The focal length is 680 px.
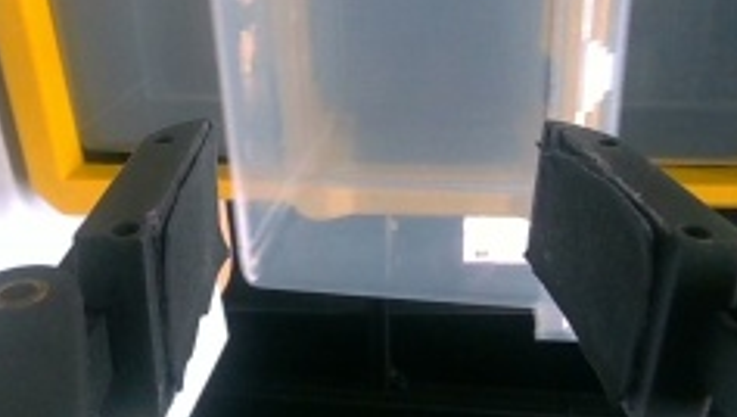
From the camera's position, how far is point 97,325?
0.236 ft

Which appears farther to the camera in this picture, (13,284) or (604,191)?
(604,191)

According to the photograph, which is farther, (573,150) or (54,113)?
(54,113)

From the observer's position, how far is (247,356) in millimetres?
1373

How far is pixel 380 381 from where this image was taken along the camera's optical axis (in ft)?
4.438

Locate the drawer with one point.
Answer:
(412, 17)

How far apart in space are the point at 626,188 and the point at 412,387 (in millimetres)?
1308

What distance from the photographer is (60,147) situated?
0.801 feet

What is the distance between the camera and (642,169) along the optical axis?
0.295 feet

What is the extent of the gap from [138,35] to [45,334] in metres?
0.196

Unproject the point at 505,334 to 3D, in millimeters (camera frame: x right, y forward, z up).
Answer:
(258, 1337, -238)

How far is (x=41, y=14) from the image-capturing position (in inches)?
8.91

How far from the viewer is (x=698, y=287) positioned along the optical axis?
7.6cm

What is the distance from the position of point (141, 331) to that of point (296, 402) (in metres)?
1.269

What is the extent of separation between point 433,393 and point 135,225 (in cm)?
131.0

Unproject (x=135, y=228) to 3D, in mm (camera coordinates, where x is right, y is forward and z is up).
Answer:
(-26, 74, -2)

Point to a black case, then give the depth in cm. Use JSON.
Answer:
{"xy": [396, 406], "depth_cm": 129.2}

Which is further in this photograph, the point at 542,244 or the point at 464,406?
the point at 464,406

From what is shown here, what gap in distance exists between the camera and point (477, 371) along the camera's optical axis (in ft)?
4.459
